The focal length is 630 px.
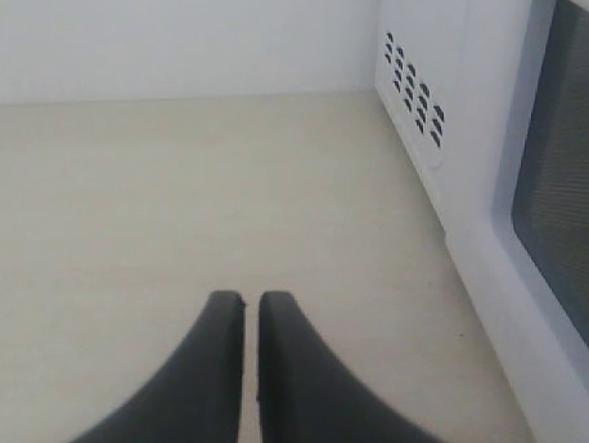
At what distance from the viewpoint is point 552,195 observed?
307 mm

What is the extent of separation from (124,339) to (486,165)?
0.772 feet

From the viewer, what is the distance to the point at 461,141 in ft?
1.320

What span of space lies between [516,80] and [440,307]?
0.159 metres

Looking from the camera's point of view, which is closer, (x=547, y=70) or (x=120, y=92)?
(x=547, y=70)

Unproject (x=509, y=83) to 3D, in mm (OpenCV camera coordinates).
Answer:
(107, -69, 320)

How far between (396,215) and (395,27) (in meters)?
0.176

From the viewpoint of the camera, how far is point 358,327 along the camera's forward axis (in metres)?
0.396

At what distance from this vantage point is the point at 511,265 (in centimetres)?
33.2

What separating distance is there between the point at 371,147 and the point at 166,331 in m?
0.280

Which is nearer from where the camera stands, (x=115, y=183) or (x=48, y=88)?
(x=115, y=183)

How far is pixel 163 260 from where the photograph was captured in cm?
44.6

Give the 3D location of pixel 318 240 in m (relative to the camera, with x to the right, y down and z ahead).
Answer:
(0.017, 0.014, 0.467)

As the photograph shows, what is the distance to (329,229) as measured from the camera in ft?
1.567

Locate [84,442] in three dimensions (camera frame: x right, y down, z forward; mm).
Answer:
(-22, 23, 67)

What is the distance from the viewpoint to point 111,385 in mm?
355

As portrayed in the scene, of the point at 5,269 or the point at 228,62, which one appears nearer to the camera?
the point at 5,269

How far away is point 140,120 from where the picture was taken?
0.627m

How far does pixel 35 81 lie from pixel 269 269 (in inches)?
14.44

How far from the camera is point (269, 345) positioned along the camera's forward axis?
0.305 feet

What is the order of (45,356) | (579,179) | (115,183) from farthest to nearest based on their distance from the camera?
(115,183)
(45,356)
(579,179)

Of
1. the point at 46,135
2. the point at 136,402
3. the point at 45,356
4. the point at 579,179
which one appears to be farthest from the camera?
the point at 46,135

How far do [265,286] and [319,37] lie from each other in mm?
314
